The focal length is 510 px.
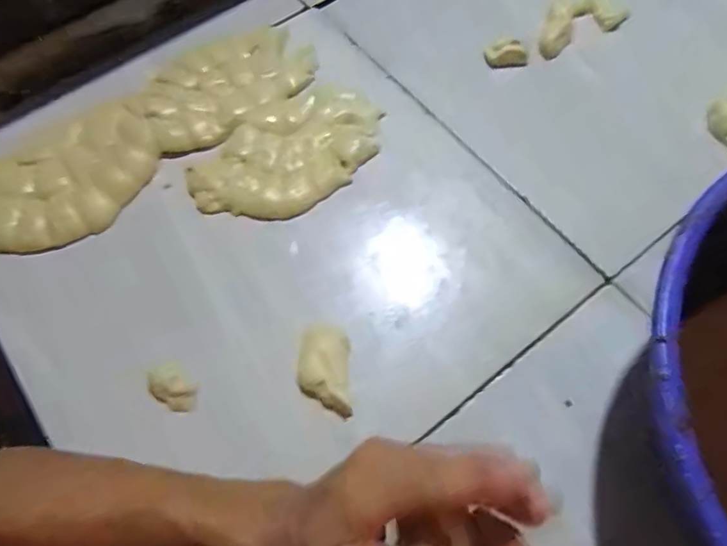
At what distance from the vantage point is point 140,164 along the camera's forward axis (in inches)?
22.38

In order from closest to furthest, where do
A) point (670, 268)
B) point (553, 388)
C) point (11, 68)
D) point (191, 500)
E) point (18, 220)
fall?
1. point (191, 500)
2. point (670, 268)
3. point (553, 388)
4. point (18, 220)
5. point (11, 68)

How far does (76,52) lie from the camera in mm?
632

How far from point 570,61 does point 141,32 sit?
541 millimetres

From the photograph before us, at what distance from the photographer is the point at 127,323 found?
68.2cm

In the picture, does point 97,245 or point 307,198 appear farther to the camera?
point 97,245

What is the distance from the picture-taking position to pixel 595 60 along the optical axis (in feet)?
2.085

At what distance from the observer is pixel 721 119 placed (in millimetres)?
561

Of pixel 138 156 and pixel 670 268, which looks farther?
pixel 138 156

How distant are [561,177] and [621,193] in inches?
3.17

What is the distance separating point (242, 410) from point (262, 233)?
0.273 metres

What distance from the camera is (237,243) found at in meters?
0.667

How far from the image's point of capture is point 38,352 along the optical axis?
653mm

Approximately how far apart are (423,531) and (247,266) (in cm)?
50.0

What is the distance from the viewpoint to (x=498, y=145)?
679mm

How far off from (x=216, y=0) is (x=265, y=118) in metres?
0.231

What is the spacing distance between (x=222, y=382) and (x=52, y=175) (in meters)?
0.349

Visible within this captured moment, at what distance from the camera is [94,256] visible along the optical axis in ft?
2.057

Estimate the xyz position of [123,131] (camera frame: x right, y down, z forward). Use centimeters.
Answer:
(-26.3, -15.6, 56.7)

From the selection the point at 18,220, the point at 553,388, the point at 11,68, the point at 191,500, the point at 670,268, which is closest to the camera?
the point at 191,500

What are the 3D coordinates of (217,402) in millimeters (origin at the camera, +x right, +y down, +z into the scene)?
(-212, 188, 746)

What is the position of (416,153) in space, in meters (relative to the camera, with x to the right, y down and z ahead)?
(0.059, -0.132, 0.562)

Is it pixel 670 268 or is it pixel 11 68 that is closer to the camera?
pixel 670 268
